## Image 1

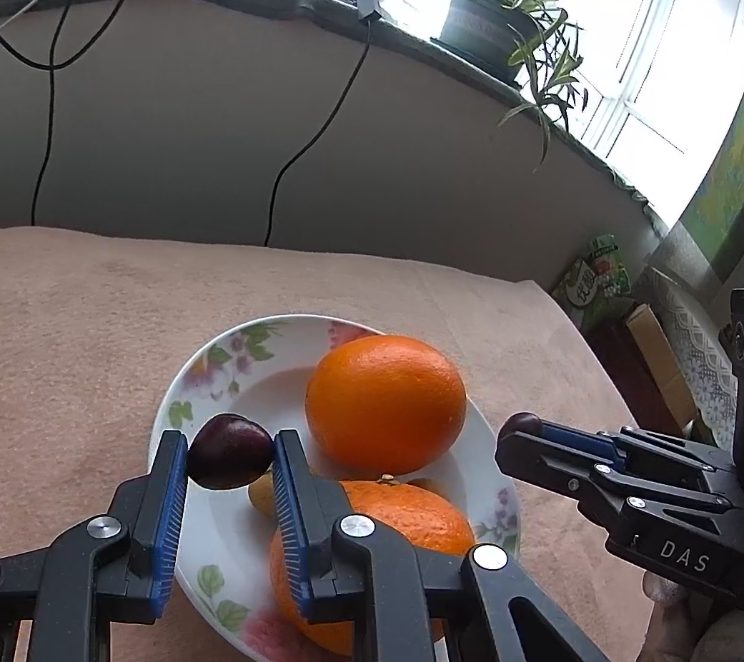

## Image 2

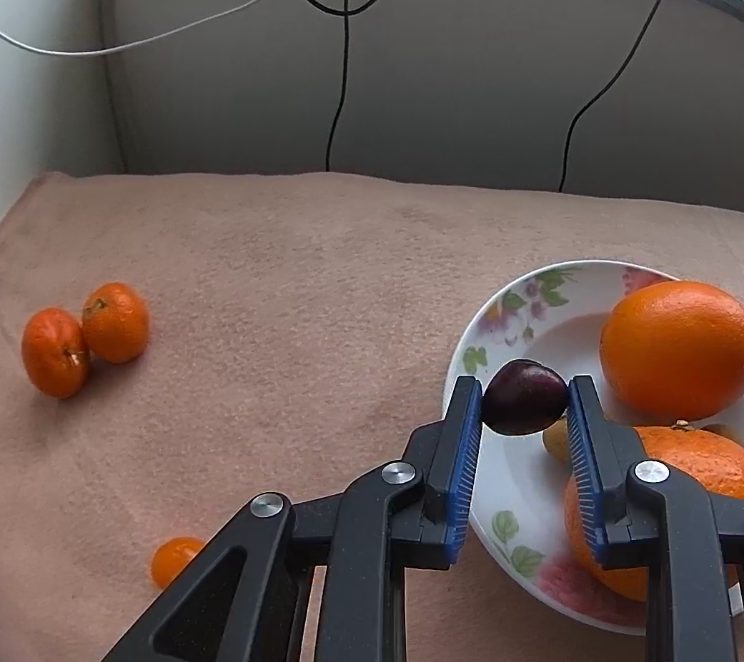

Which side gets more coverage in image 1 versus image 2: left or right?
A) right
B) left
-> A
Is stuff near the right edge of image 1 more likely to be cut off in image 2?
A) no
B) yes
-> B
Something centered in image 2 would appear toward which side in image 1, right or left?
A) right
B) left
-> B
